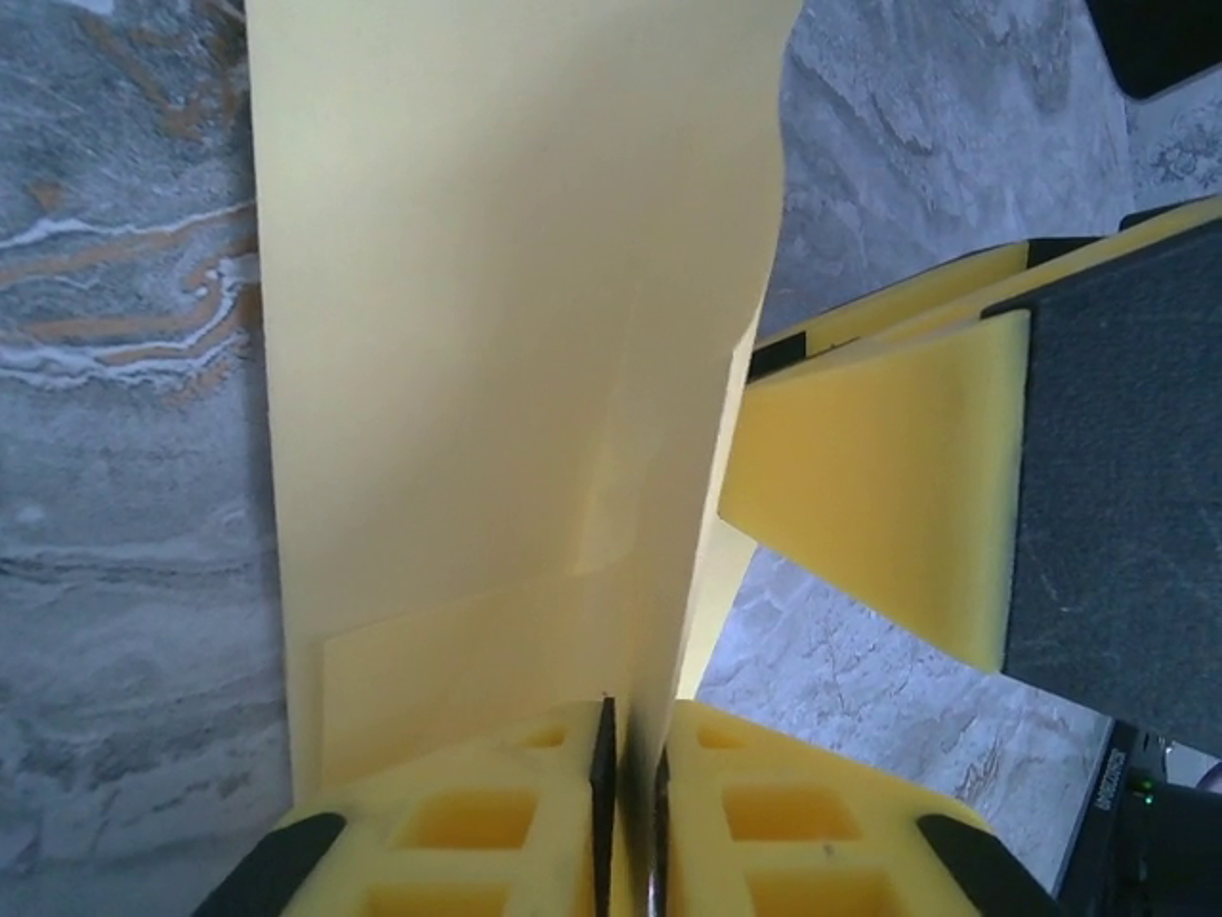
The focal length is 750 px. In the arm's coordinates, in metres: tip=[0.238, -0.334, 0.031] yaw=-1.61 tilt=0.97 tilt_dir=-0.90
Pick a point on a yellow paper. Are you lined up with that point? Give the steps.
Yellow paper: at (520, 199)
Going straight down, the gripper lands at: (631, 741)
Offset right in the picture ≈ -0.010 m
Offset up in the picture ≈ 0.072 m
Picture right, in the arm's axes = (cos(yaw), sin(yaw)) = (cos(-1.61), sin(-1.61)) = (-0.039, -0.999)
Picture up, in the arm's axes = (-sin(yaw), cos(yaw)) = (0.999, -0.039)
Move = offset right × picture right + offset up × picture up = -0.010 × (-0.039, -0.999) + 0.072 × (0.999, -0.039) = (0.072, 0.007) m
Target = tip + move = (0.238, -0.334) + (0.072, 0.007) = (0.310, -0.327) m
Distance to move = √(0.072² + 0.007²) = 0.072 m
Lined up (within 0.02 m)? 0.072 ≥ 0.02, so no
